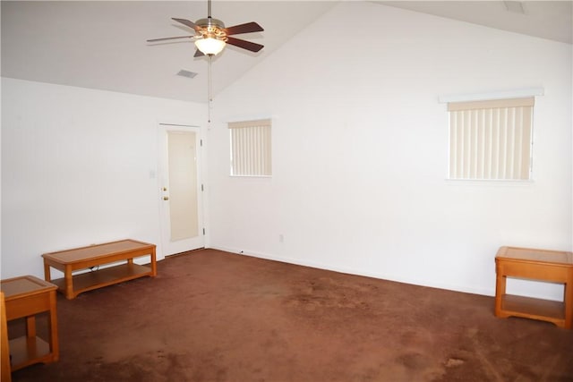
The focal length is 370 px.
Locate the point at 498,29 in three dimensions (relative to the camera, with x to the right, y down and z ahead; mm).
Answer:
(2175, -1655, 3826)

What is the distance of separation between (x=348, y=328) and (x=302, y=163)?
257 centimetres

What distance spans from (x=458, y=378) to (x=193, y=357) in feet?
6.48

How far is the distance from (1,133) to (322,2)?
4.01m

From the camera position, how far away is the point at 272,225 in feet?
18.8

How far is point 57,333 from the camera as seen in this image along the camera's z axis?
3.13 meters

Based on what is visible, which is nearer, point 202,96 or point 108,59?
point 108,59

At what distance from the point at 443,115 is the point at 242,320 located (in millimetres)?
3099

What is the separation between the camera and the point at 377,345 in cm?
309

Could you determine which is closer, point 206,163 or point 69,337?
point 69,337

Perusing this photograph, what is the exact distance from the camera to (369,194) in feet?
15.6

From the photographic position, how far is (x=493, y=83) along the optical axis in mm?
3898

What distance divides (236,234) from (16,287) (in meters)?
3.56

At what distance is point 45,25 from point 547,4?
14.1ft

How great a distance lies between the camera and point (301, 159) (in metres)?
5.35

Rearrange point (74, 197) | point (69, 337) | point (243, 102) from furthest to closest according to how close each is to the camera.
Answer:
1. point (243, 102)
2. point (74, 197)
3. point (69, 337)

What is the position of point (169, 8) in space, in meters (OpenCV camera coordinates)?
(-1.20, -1.88, 3.83)

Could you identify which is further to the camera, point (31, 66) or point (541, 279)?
point (31, 66)

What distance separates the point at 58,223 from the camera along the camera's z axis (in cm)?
458

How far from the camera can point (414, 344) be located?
3096 millimetres

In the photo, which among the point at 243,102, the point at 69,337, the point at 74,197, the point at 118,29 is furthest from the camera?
the point at 243,102

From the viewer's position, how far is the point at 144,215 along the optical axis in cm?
550

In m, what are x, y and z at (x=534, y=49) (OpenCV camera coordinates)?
(2.45, -1.40, 3.69)
